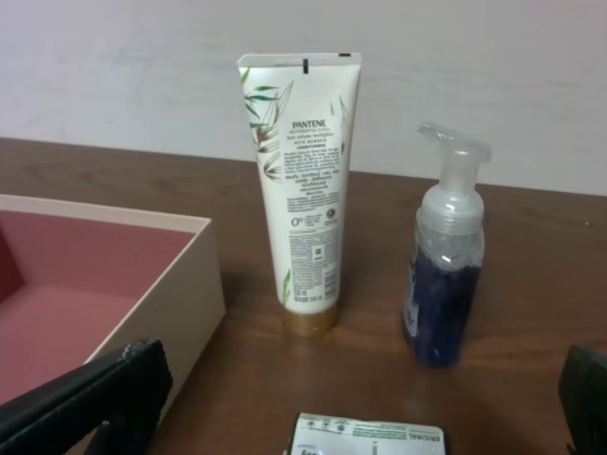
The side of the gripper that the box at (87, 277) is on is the left.
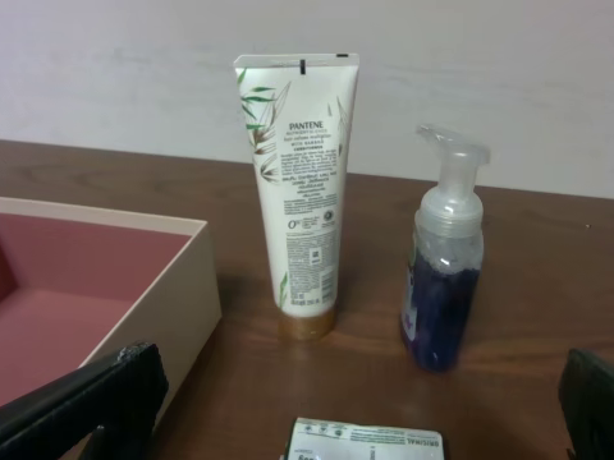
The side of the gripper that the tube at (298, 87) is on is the left.
